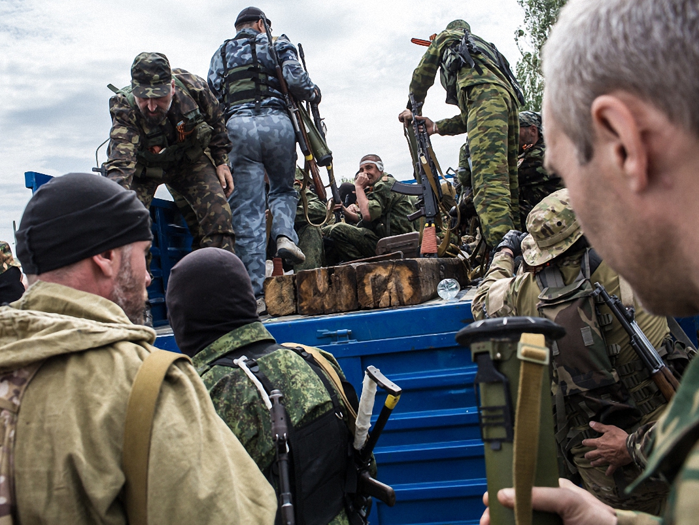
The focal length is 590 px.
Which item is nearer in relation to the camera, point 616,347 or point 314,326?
point 616,347

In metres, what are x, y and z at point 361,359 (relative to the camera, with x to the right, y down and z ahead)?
(0.06, 0.51, 3.12)

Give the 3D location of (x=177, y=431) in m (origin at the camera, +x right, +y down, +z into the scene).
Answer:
(-0.33, 0.32, 1.13)

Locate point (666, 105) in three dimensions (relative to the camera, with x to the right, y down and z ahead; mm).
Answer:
(334, -165, 631)

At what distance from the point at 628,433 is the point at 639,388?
180mm

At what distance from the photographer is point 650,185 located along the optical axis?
66 centimetres

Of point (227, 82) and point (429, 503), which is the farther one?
point (227, 82)

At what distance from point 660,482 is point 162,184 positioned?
3.82m

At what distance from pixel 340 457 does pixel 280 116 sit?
10.7ft

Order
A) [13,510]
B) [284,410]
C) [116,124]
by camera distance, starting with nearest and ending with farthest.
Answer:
[13,510]
[284,410]
[116,124]

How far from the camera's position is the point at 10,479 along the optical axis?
1051 mm

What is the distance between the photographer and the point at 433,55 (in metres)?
5.15

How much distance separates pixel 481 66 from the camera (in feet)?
15.7

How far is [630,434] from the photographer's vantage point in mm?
2318

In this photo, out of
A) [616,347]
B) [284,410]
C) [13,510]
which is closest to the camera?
[13,510]

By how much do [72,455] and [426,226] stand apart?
13.5ft

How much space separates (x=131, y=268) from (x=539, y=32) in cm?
1971

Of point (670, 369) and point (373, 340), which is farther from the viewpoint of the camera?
point (373, 340)

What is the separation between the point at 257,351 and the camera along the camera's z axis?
80.0 inches

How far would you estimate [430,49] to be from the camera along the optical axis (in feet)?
16.8

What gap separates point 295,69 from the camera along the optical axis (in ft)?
15.4

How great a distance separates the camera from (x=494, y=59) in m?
5.01

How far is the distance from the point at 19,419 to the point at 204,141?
11.9ft
